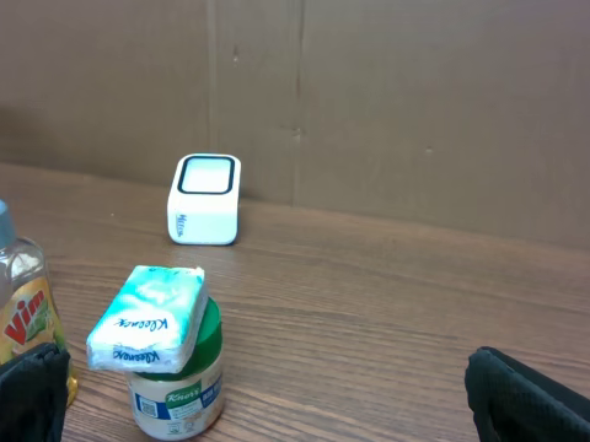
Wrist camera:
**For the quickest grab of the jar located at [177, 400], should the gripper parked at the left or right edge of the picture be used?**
Left

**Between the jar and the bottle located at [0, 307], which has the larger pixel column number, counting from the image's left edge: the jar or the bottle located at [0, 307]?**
The jar

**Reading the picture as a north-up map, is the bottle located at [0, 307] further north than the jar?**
Yes

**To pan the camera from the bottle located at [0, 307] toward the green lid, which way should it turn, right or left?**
Right

